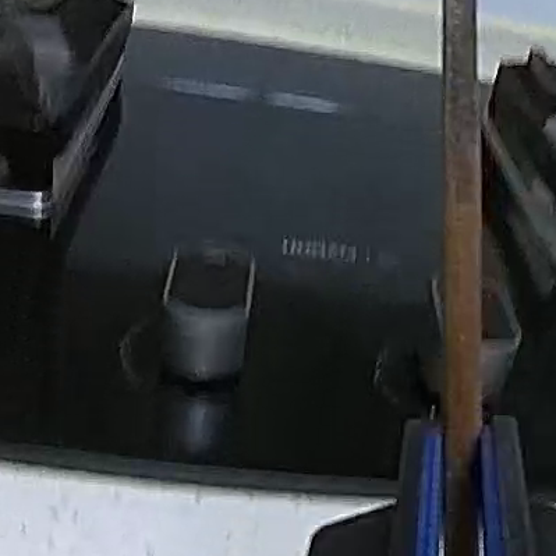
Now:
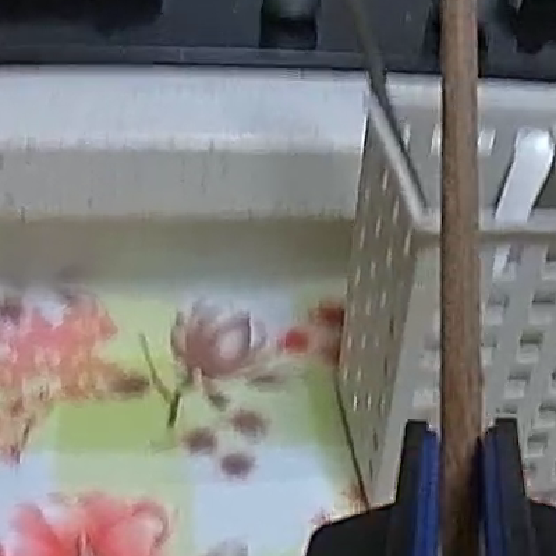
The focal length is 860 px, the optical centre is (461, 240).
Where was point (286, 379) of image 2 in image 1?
out of view
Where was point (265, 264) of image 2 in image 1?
out of view
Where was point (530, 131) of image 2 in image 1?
out of view
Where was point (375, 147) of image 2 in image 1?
out of view
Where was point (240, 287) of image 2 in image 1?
out of view
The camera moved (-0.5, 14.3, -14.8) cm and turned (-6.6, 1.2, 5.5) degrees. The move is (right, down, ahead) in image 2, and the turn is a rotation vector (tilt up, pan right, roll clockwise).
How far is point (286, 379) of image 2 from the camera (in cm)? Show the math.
Match in image 1: out of view, so can't triangulate
Depth by eye ≈ 38.5 cm
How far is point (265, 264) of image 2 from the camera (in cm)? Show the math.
Match in image 1: out of view, so can't triangulate
Depth by eye ≈ 42.0 cm
